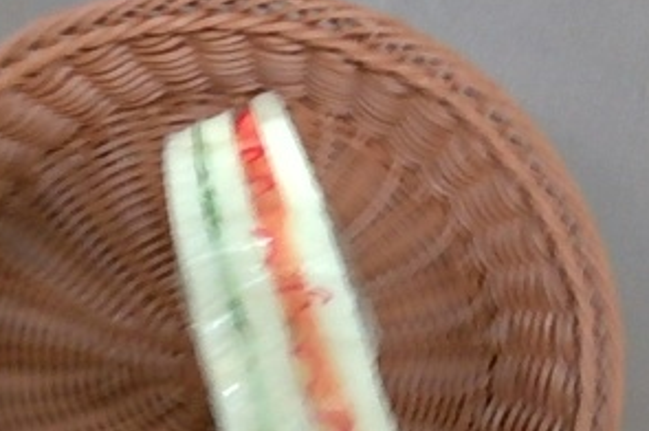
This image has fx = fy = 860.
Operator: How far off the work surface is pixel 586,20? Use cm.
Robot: 0.0 centimetres
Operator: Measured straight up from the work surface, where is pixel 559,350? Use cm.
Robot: 4.7 centimetres
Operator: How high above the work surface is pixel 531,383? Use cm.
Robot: 3.4 centimetres
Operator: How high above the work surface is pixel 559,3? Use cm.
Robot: 0.0 centimetres
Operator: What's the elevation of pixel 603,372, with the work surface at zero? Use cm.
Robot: 5.8 centimetres
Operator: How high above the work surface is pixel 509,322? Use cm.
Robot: 2.6 centimetres
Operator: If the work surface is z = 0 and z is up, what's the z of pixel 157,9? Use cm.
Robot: 5.6 centimetres
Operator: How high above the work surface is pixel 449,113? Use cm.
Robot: 5.4 centimetres
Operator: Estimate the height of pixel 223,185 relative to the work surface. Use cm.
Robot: 6.2 centimetres
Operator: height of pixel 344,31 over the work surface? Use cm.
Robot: 5.8 centimetres
